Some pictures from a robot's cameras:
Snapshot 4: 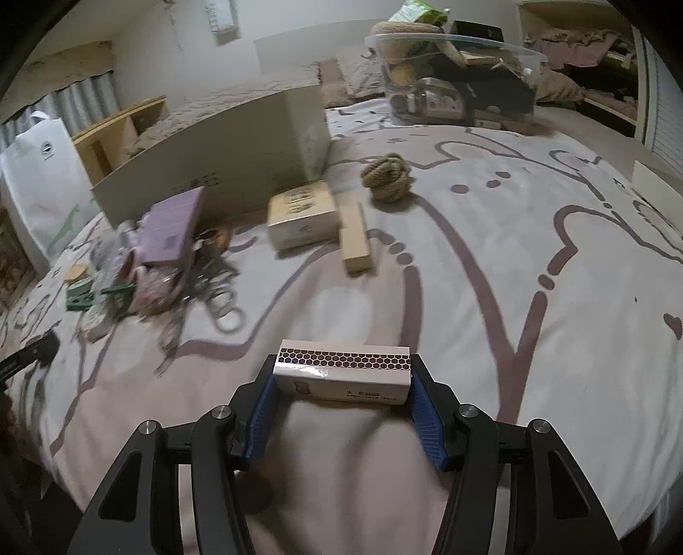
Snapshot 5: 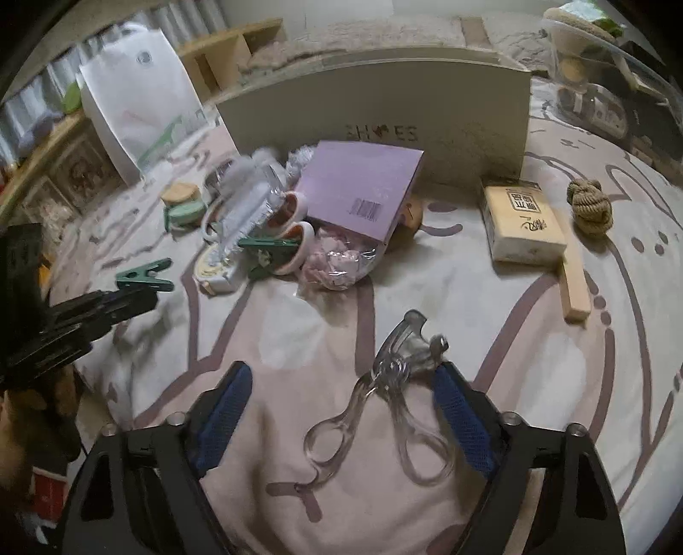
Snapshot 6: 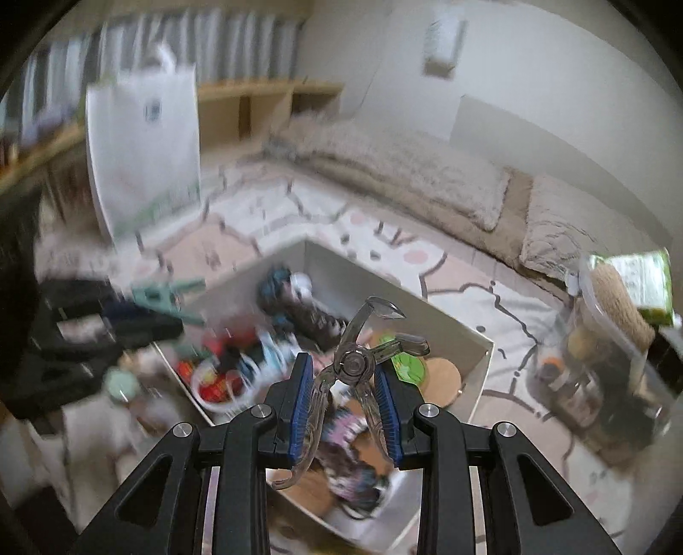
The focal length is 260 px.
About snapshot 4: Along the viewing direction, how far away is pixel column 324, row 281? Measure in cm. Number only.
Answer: 16.8
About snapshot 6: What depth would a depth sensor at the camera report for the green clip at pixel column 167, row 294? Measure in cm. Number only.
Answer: 13.6
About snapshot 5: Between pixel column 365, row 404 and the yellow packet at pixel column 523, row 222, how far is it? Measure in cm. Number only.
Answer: 14.8
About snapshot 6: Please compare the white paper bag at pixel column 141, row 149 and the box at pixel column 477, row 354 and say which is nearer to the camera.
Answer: box
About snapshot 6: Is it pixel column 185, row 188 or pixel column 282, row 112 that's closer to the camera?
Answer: pixel column 185, row 188
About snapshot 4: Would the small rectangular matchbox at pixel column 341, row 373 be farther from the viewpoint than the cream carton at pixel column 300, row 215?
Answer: Nope
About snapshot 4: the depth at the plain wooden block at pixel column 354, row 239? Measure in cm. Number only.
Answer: 17.8
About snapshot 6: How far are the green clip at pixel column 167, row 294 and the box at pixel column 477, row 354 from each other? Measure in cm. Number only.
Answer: 33.1
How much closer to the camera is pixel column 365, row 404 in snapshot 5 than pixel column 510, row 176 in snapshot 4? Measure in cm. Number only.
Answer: 11.5
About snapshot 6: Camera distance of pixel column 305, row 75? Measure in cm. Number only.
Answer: 104.7
